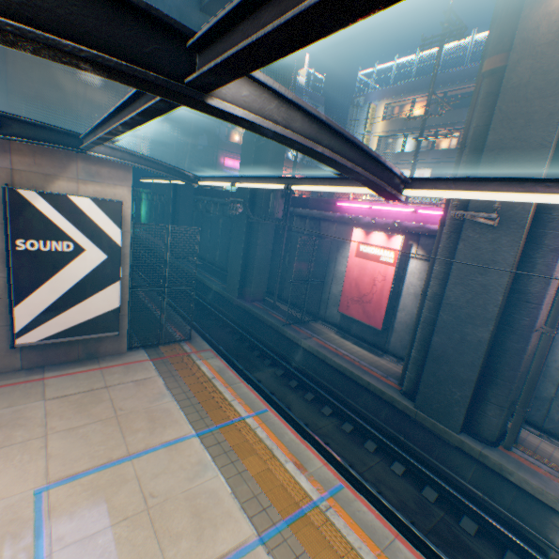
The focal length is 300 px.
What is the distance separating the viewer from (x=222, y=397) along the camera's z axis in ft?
31.1

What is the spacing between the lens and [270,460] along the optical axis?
735 centimetres

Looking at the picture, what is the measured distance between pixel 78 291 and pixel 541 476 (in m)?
14.2

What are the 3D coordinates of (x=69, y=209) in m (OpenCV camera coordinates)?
(-5.86, -1.94, 8.44)

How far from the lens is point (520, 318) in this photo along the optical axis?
8.42 meters

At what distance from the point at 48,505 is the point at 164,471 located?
6.77ft

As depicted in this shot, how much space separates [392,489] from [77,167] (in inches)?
517

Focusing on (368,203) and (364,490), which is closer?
(364,490)

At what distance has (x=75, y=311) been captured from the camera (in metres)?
9.17

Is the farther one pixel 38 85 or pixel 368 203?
pixel 368 203

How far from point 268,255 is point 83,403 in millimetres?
13135

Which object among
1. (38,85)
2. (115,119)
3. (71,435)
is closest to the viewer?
(115,119)

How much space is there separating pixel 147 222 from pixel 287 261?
33.2 metres

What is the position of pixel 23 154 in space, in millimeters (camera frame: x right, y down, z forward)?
(-6947, -3398, 8212)

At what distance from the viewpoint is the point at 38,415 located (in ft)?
25.3

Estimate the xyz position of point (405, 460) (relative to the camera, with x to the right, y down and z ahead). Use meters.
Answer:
(3.97, 5.71, 9.43)

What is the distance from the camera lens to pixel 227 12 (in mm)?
1720

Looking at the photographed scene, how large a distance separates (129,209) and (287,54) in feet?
32.7

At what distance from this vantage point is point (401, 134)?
2795 centimetres

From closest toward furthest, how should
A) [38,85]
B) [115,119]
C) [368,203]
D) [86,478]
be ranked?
[115,119]
[86,478]
[38,85]
[368,203]

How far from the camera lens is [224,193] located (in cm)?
2719

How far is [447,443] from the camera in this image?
9.63 metres

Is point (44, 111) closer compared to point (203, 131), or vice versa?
point (44, 111)
